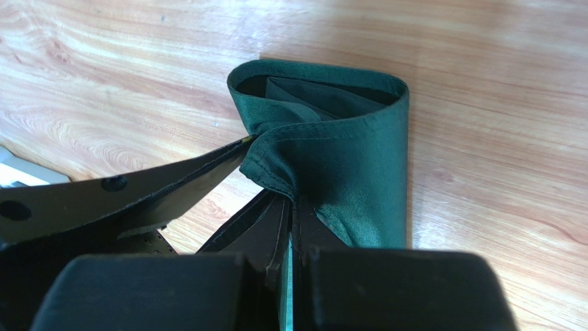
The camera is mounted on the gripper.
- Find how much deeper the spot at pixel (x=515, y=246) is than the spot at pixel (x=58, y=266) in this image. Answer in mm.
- 45 mm
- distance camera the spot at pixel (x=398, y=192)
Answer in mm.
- 134 mm
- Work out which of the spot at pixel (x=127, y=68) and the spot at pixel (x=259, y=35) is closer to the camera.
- the spot at pixel (x=259, y=35)
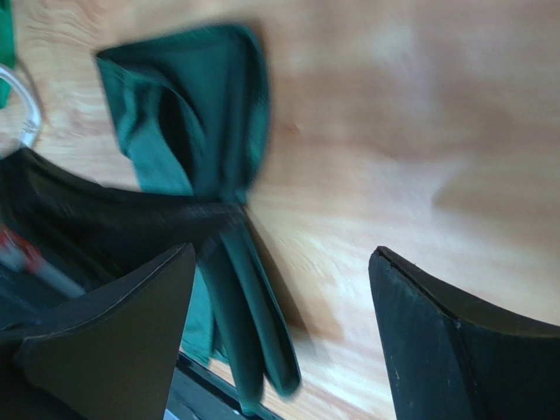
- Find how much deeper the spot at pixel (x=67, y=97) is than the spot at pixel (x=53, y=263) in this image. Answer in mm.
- 218 mm
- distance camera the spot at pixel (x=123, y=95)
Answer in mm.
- 269 mm
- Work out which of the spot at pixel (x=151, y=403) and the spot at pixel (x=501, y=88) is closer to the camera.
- the spot at pixel (x=151, y=403)
